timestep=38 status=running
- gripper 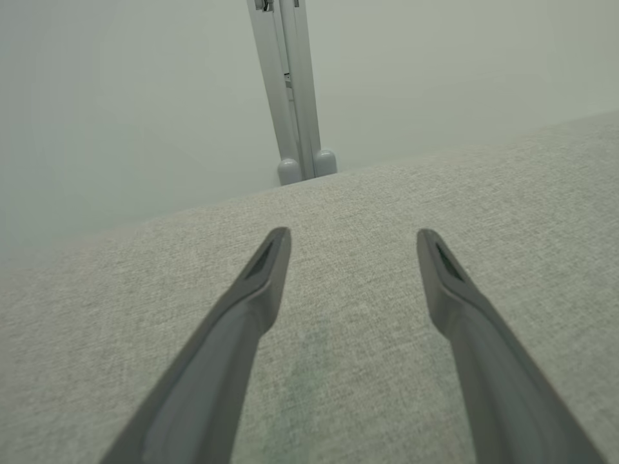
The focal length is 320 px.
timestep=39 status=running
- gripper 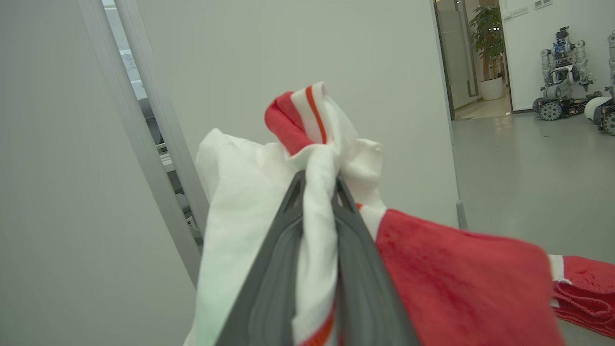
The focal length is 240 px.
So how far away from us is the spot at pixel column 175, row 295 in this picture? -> 44.6 cm
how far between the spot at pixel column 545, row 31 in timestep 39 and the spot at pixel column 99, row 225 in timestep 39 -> 461.4 cm
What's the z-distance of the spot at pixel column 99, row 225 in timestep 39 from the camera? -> 38.1 cm
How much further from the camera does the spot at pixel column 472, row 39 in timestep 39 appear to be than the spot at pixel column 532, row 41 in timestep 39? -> 83.2 cm
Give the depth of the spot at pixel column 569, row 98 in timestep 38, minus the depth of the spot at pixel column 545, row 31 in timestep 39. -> -222.9 cm
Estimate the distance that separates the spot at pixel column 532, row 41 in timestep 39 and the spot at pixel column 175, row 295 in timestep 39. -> 461.1 cm
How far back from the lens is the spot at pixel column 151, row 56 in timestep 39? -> 40.4 cm
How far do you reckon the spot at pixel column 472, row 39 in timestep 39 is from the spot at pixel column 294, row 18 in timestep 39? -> 468.3 cm
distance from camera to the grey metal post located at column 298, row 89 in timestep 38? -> 50.3 cm
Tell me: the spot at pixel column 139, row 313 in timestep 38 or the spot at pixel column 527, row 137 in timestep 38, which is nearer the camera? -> the spot at pixel column 139, row 313 in timestep 38
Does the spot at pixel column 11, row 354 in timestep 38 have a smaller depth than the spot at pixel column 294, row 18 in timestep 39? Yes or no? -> yes
